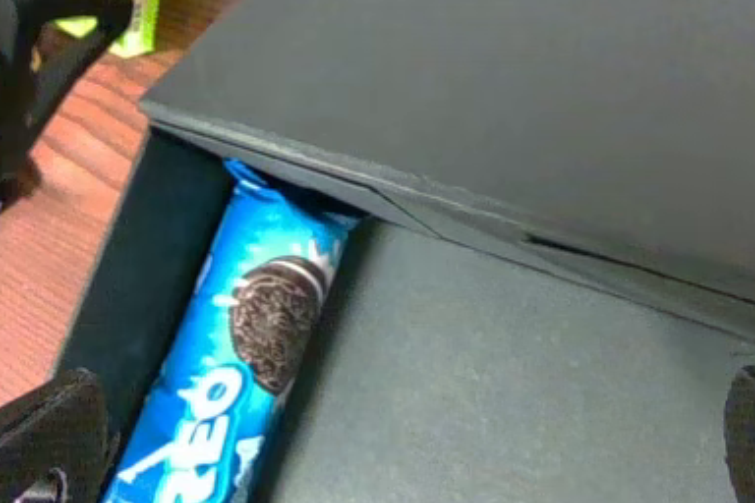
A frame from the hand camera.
1. How should the jaws travel relative to themselves to get to the Oreo pack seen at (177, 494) (millimetres)?
Left by 71 mm, down by 99 mm and forward by 68 mm
